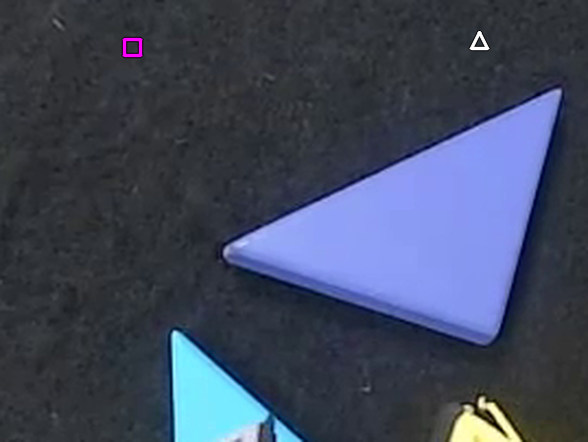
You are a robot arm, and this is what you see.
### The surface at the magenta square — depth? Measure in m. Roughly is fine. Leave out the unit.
0.18

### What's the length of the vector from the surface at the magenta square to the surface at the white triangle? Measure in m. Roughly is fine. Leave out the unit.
0.06

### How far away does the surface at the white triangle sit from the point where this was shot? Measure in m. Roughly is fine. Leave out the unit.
0.19

